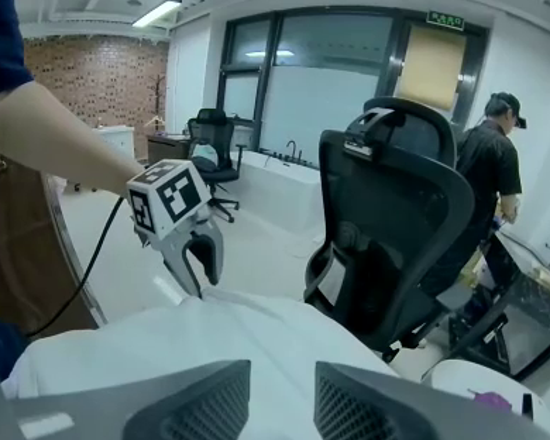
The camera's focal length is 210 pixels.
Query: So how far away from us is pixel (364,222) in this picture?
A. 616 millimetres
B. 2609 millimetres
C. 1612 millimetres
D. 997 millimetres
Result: A
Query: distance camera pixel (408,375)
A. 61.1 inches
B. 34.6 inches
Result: B
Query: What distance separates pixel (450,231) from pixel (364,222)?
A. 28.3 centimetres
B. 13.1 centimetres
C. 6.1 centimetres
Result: A
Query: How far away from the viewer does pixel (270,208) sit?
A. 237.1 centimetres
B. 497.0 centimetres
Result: A
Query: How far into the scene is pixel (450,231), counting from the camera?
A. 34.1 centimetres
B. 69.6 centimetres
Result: A
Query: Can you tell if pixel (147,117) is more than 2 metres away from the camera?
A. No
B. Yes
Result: B
